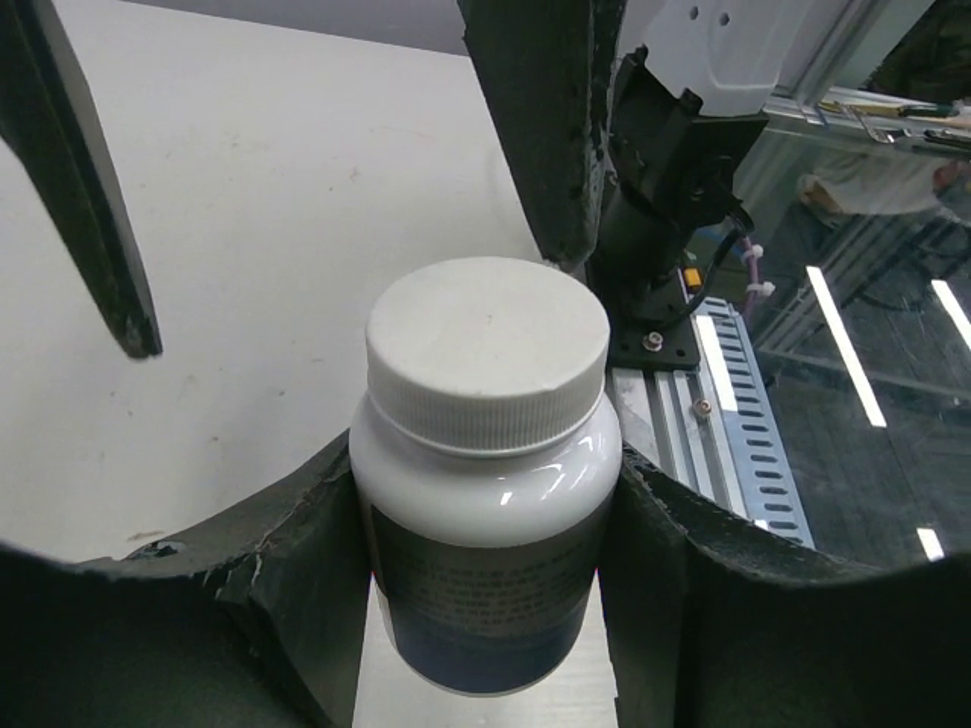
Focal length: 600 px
**Question:** The white bottle at pixel <487, 433> less wide than 2.6 cm? Yes or no?
**Answer:** No.

**Question:** Quick one: is the white cap at pixel <487, 348> under 2 cm wide? Yes or no?
**Answer:** No.

**Question:** What is the length of the white bottle at pixel <487, 433> at its widest or tallest, whichever is longer? Answer in centimeters. No need to be exact.
**Answer:** 9

**Question:** Give me the range from the camera to the white cap at pixel <487, 348>. Answer in centimeters. No need to be exact.
**Answer:** 9

